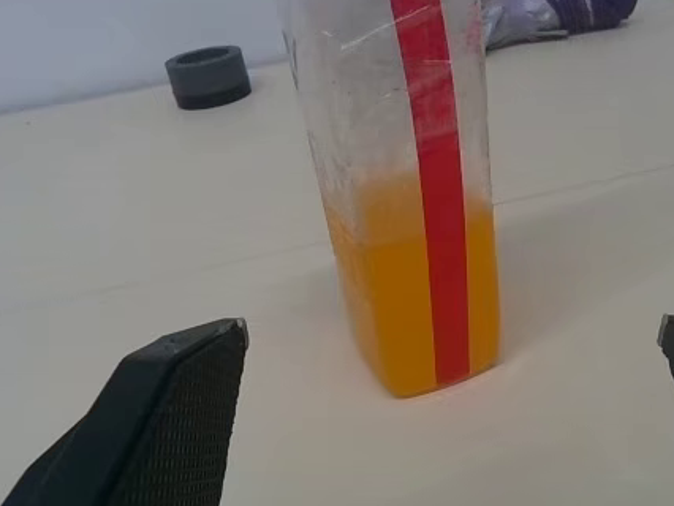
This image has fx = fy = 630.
**Question:** Is it the spot at pixel x=526, y=373 or the spot at pixel x=198, y=467 that's closer to the camera? Tell me briefly.
**Answer:** The spot at pixel x=198, y=467, it seems.

**Question:** Along the viewing direction, how far away is the spot at pixel x=366, y=219? Tell me briefly.
**Answer:** I'd say 6.8 in.

**Question:** Depth to the spot at pixel x=352, y=377, please. Tell me briefly.
**Answer:** Around 8.4 in.

**Question:** need distance the spot at pixel x=462, y=324 to the spot at pixel x=366, y=219
Tell me briefly.
**Answer:** I get 1.8 in.

**Question:** farther from camera: the spot at pixel x=70, y=302 or the spot at pixel x=462, y=324? Tell me briefly.
**Answer:** The spot at pixel x=70, y=302.

**Question:** Estimate depth: the spot at pixel x=432, y=249. Tell me briefly.
**Answer:** I'd say 7.0 in.

**Question:** What is the direct line distance between the spot at pixel x=352, y=377 and the spot at pixel x=432, y=249? Tell me briefly.
**Answer:** That's roughly 2.4 in.

**Question:** Give me the direct distance from the spot at pixel x=526, y=373 to the spot at pixel x=70, y=302. Tell me briefly.
**Answer:** Roughly 8.1 in in a straight line.

